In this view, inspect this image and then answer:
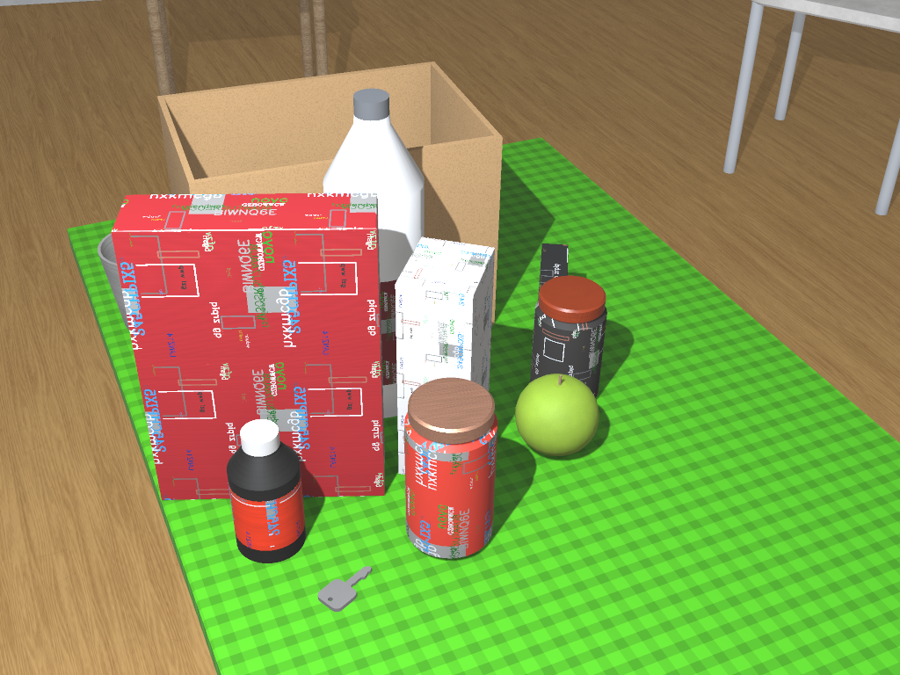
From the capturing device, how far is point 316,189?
1.039m

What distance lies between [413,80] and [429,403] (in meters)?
0.488

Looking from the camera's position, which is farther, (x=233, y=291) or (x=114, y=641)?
(x=114, y=641)

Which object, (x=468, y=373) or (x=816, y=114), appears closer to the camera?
(x=468, y=373)

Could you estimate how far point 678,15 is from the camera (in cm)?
373.2

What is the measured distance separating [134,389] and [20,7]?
3057mm

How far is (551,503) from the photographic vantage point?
3.227ft

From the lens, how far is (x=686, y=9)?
12.408 ft

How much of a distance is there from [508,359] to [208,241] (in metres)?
0.414

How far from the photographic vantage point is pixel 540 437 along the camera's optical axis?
0.998 metres

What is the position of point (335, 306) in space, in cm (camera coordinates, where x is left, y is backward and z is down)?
(8.9, -86.8, -2.4)

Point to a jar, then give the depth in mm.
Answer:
[569,330], 1028 mm

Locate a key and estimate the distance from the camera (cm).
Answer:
(342, 591), 89.4 cm

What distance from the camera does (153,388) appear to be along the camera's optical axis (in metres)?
0.907

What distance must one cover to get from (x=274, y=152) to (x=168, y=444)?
15.88 inches

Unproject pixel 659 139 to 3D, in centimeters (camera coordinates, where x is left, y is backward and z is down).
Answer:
(-55.5, -296.2, -52.4)

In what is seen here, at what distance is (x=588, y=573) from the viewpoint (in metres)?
0.917

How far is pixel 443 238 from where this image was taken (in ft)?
3.672

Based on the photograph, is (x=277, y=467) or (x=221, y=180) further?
(x=221, y=180)
